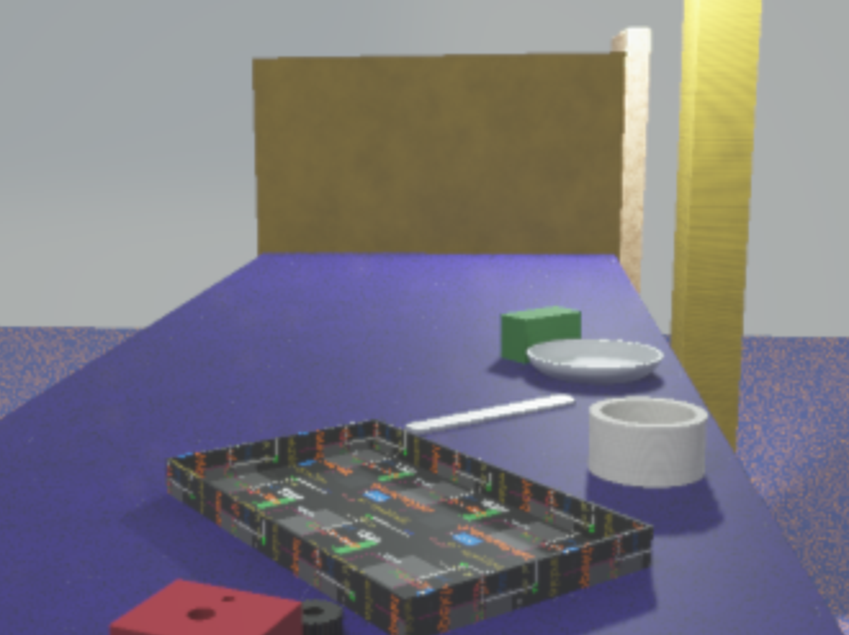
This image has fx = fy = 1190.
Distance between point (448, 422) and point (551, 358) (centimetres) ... 29.3 centimeters
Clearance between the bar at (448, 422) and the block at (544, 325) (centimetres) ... 16.7 centimeters
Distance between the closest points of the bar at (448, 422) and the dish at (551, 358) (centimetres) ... 6.1 centimeters
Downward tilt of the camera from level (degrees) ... 11 degrees
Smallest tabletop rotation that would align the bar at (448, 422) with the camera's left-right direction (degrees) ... 35 degrees
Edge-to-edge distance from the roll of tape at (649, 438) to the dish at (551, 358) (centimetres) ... 22.4 centimeters
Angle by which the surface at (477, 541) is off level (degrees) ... 0 degrees
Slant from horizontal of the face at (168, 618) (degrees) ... 0 degrees
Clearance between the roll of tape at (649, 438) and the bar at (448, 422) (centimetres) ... 13.9 centimeters
